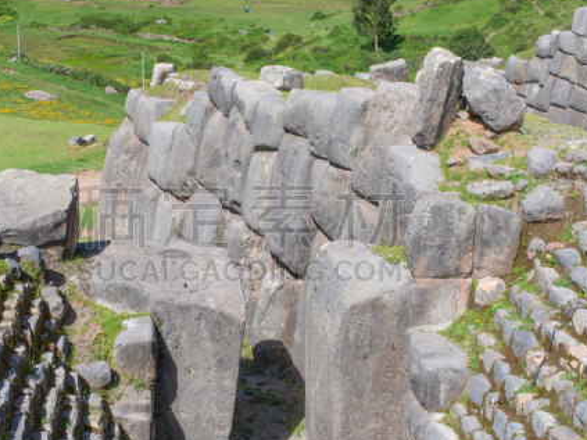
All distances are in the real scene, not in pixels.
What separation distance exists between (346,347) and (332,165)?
3.23 metres

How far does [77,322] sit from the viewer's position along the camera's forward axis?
10.1 m

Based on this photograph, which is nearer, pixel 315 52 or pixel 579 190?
pixel 579 190

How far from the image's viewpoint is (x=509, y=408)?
27.7ft

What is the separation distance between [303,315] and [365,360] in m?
2.64

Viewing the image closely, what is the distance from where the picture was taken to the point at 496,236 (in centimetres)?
988

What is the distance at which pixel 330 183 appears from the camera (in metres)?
12.1

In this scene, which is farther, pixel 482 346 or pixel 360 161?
pixel 360 161

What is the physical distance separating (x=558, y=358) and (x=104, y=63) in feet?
144

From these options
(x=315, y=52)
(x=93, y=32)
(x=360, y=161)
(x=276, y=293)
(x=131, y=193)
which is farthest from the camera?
(x=93, y=32)

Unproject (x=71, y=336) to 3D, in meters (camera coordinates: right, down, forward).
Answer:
(-2.43, 1.27, 9.78)

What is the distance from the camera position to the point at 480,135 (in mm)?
10852

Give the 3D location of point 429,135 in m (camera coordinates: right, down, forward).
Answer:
(1.59, -0.99, 10.77)

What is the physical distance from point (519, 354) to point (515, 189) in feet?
6.82

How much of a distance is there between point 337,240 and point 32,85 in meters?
33.6

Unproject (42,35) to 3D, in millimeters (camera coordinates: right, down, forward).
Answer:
(-15860, -11665, 56670)

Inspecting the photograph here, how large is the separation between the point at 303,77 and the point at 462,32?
67.1ft

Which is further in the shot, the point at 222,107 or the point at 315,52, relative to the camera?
the point at 315,52

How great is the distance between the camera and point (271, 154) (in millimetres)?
13798

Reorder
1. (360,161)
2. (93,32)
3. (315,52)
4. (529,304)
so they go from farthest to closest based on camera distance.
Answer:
1. (93,32)
2. (315,52)
3. (360,161)
4. (529,304)

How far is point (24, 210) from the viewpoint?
11126mm

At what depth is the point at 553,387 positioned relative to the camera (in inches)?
322

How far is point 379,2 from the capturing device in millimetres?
39403
